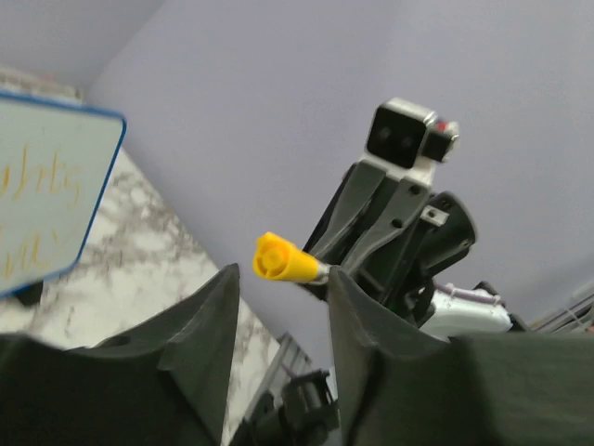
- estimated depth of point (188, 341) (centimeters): 7.5
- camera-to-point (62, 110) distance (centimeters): 32.3
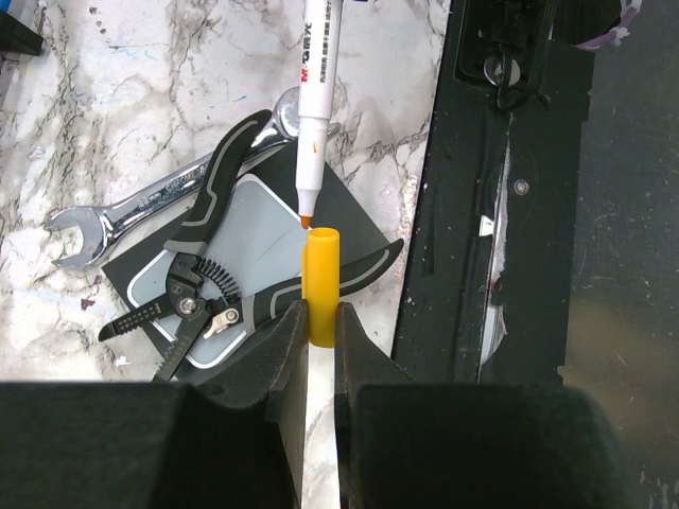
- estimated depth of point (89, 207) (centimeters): 28.0
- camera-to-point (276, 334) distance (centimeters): 11.1
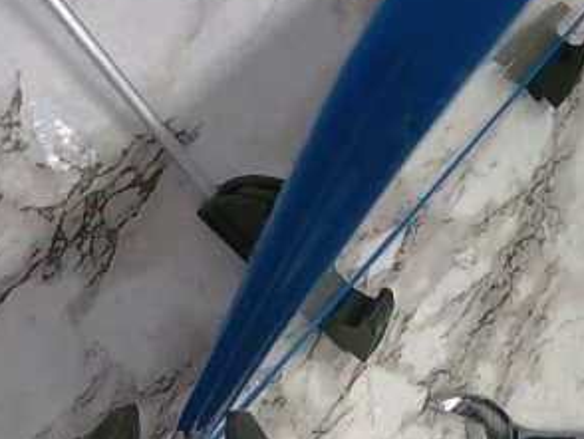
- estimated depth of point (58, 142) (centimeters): 23.2
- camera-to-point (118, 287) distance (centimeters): 23.4
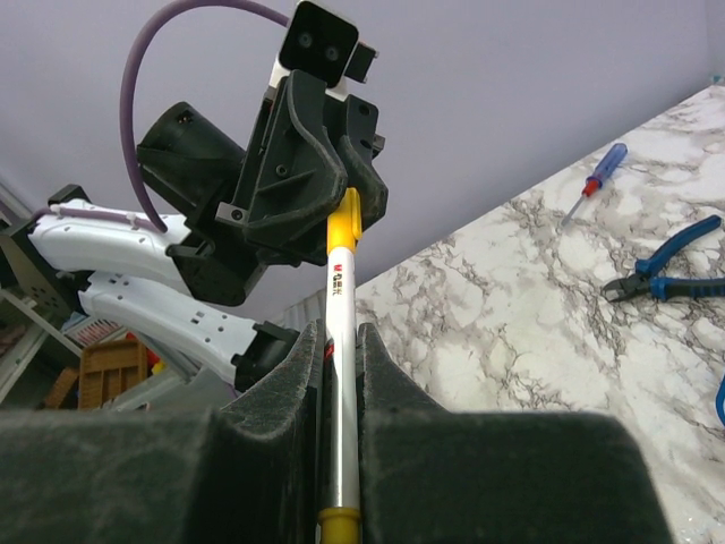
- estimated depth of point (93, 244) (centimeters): 41.1
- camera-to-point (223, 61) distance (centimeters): 59.5
